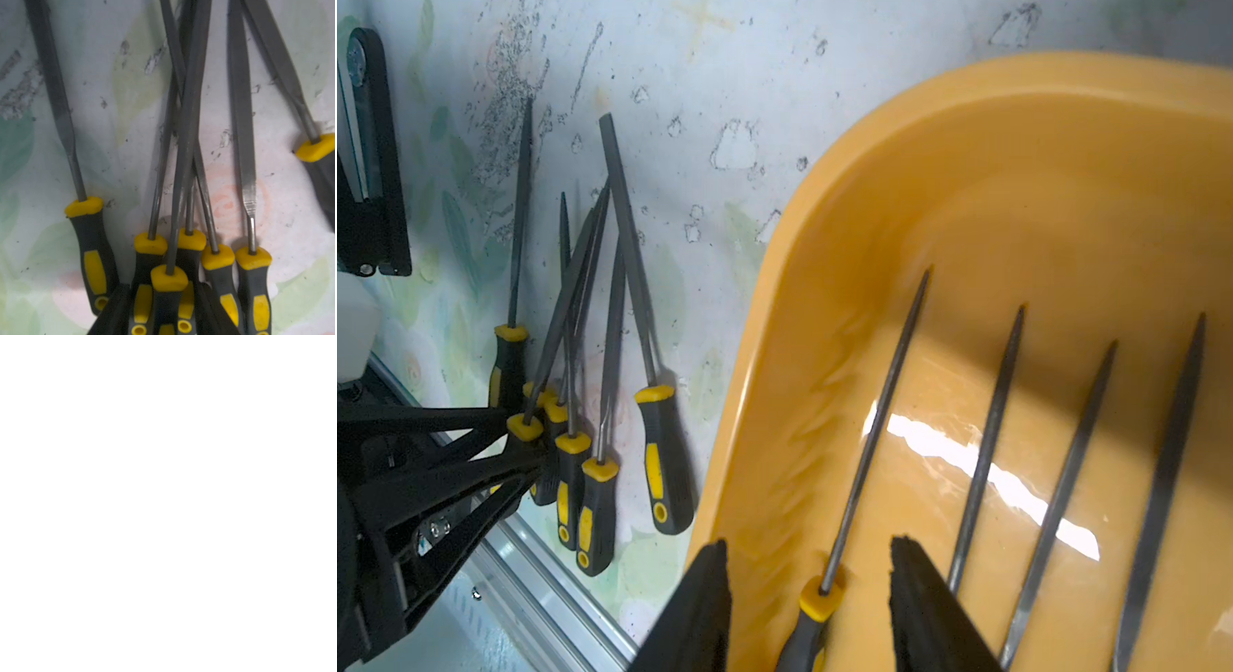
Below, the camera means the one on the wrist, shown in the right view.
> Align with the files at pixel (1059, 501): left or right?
Confirmed: right.
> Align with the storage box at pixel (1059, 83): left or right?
Confirmed: right.
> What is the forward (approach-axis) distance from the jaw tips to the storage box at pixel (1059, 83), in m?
That'd be 0.014 m.
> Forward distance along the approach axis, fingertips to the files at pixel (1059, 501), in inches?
1.3 in.
